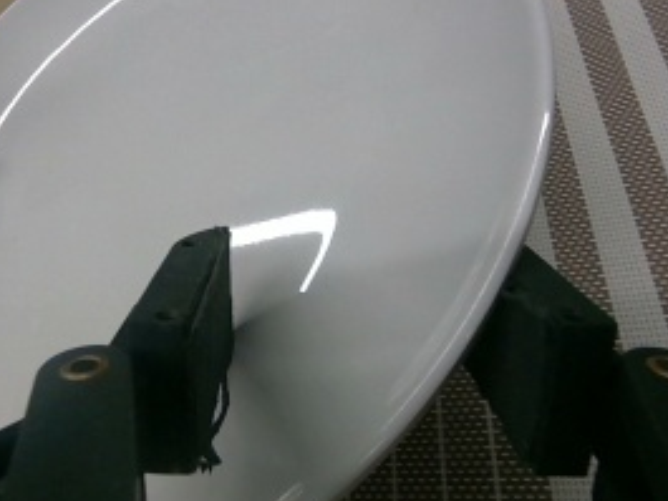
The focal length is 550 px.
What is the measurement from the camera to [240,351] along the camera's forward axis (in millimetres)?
93

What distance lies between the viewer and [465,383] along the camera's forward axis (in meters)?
0.152

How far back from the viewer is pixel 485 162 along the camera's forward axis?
85 millimetres

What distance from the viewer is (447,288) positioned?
0.269 ft

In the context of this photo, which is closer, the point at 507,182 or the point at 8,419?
the point at 507,182

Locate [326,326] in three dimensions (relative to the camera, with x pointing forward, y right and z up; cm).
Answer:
(8.8, -0.1, -1.2)

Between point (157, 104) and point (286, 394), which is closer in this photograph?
point (286, 394)

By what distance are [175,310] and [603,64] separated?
181 millimetres

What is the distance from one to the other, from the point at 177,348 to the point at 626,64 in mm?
186

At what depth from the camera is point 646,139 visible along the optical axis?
0.173 m

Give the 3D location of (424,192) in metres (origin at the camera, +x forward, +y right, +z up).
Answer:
(0.089, 0.014, 0.009)

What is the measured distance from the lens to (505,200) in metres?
0.081

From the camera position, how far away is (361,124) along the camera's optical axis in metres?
0.101

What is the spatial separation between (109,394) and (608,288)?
5.40 inches

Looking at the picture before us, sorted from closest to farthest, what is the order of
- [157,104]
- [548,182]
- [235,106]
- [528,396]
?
[528,396] → [235,106] → [157,104] → [548,182]

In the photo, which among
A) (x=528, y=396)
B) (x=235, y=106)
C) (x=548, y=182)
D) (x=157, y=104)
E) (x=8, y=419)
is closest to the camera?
(x=528, y=396)

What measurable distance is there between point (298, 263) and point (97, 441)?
4.8 centimetres

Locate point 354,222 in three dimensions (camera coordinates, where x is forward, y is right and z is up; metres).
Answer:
(0.094, 0.003, 0.005)

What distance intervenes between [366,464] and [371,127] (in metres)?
0.057

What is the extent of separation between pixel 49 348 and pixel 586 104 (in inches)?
6.93

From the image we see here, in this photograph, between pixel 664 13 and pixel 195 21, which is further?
pixel 664 13

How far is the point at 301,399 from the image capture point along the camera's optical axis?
0.084 meters

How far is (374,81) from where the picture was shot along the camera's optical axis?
0.104 meters
